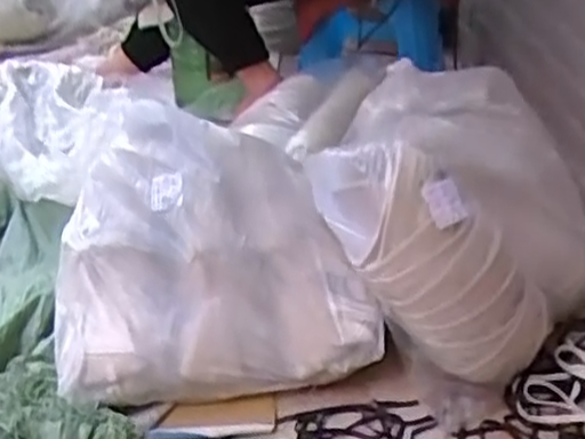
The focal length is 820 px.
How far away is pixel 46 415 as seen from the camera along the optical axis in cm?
99.1

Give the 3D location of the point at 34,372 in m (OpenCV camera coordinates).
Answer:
(-0.338, 0.200, 1.085)

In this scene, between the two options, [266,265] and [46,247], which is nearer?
[266,265]

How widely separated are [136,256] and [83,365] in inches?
5.89

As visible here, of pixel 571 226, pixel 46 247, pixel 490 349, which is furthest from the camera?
pixel 46 247

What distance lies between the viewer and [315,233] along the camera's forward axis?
1093mm

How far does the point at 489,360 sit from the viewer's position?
101.0 centimetres

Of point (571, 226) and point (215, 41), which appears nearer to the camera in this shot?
point (571, 226)

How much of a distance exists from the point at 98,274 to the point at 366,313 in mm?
342

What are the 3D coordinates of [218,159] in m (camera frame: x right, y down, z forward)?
(-0.099, -0.081, 1.114)

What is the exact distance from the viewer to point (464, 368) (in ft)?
3.299

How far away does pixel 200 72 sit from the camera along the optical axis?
1.927 meters

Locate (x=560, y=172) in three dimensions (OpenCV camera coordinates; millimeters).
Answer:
(352, -62, 1076)

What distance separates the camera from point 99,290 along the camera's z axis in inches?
40.99

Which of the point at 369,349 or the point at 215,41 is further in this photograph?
the point at 215,41

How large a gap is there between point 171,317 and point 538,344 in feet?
1.568

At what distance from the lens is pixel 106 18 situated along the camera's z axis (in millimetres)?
2563

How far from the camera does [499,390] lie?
102.7 cm

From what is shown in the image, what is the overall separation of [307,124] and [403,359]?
541 mm

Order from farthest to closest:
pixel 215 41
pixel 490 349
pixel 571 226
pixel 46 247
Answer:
pixel 215 41 > pixel 46 247 > pixel 571 226 > pixel 490 349

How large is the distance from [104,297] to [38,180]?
0.533 m

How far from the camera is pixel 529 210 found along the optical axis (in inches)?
42.95

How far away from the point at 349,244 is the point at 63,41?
68.08 inches
